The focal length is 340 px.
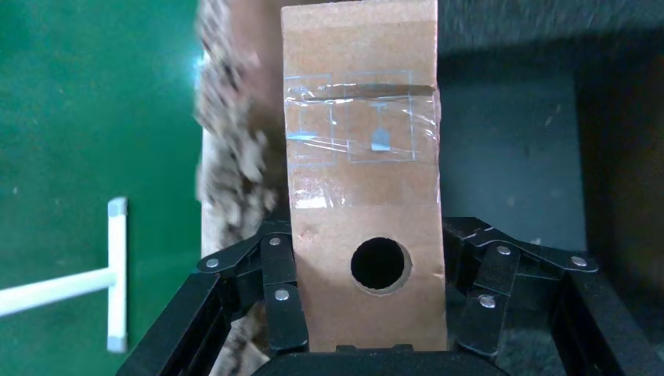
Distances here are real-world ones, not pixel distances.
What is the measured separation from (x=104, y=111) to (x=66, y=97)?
0.062 meters

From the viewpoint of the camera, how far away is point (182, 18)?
14.56 inches

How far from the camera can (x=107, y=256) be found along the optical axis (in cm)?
42.0

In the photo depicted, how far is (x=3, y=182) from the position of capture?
45.4cm

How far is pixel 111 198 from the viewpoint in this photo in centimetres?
41.3

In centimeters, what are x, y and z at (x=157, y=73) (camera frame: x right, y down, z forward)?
(-19.8, -13.5, 38.4)

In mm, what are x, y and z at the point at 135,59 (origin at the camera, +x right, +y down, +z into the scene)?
(-228, -153, 391)

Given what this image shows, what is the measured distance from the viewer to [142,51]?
38.7 centimetres

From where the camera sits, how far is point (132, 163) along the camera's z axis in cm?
40.2

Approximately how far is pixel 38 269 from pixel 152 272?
18.5cm

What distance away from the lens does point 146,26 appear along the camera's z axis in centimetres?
38.3

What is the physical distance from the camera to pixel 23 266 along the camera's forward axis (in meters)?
0.458

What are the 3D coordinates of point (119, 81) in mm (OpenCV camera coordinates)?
(-252, -131, 399)

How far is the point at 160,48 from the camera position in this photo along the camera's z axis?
38.0 cm

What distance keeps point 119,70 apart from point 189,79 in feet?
0.322

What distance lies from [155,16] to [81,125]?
165 mm

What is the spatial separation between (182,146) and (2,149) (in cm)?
27.8

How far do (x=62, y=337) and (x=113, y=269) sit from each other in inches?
5.83
